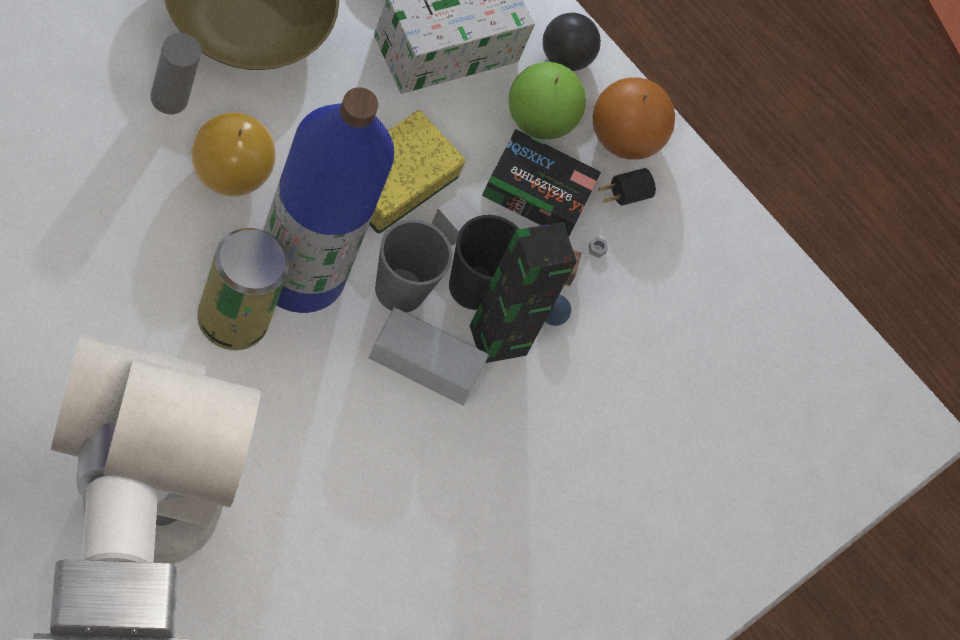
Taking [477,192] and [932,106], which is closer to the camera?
[477,192]

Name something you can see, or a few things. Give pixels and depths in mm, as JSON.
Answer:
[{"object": "nut", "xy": [599, 243], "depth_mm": 2939}, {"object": "charger", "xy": [631, 187], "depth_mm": 2947}]

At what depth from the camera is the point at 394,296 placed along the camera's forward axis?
282.9cm

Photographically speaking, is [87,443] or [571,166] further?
[571,166]

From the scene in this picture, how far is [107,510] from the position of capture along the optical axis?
7.641ft

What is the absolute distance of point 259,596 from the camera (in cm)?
270.9

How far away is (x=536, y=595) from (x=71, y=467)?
0.43 metres

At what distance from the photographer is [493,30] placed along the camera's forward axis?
2937 millimetres

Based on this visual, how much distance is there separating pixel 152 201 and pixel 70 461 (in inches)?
10.84

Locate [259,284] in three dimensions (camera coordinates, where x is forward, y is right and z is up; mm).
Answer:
(2707, -193, 31)

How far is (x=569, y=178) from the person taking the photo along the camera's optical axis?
2.93 m

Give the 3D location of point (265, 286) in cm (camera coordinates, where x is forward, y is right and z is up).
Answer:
(270.7, -18.8, 2.9)

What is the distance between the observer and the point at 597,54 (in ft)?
9.84

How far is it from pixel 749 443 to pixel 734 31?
1.19m

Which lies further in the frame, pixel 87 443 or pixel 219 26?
pixel 219 26

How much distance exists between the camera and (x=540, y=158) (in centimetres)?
293.7

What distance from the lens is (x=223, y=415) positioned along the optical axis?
2.33m

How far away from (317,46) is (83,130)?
23.5 cm
